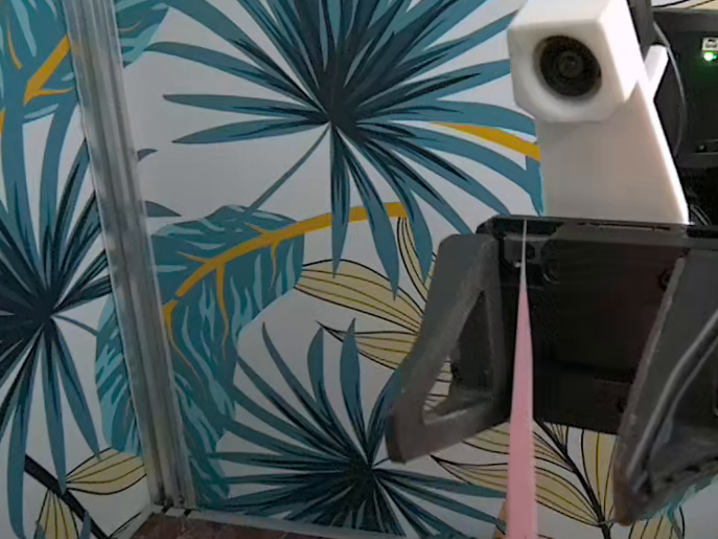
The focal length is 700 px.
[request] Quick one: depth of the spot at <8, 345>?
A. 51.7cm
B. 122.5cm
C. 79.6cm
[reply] C
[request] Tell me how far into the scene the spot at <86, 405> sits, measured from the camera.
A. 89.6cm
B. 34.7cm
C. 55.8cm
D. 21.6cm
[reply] A
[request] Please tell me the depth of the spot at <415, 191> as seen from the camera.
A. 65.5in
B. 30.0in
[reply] B
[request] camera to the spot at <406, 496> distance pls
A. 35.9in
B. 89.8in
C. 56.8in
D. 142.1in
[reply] A
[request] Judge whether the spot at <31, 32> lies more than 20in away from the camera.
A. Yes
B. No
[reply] A
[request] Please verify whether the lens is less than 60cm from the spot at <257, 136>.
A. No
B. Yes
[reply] A
